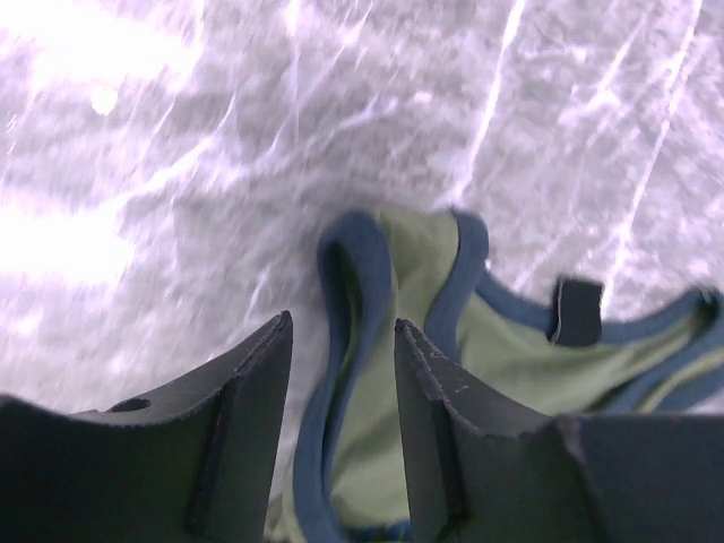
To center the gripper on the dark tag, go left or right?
right
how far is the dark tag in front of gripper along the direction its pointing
6.3 cm
